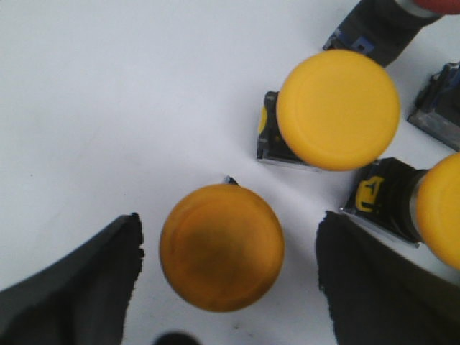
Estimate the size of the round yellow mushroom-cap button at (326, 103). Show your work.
True span ≈ 3.8 cm
Endpoints: (284, 83), (393, 137)
Span in the image = sqrt((393 - 284)^2 + (137 - 83)^2) = 122 px
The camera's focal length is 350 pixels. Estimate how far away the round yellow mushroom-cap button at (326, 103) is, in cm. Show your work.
Distance from the camera = focal length * true span / span in the image = 350 * 3.8 / 122 = 10.9 cm
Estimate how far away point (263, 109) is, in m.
0.150
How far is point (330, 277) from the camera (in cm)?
11.3
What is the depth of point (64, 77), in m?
0.185
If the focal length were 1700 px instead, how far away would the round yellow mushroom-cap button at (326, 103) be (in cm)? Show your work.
Distance from the camera = focal length * true span / span in the image = 1700 * 3.8 / 122 = 53.0 cm
